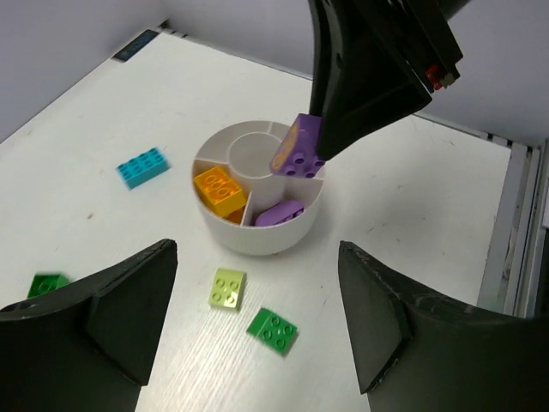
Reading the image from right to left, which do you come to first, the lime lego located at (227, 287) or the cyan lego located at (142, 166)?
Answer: the lime lego
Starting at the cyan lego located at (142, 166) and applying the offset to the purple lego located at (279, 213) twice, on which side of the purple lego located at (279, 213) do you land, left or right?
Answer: right
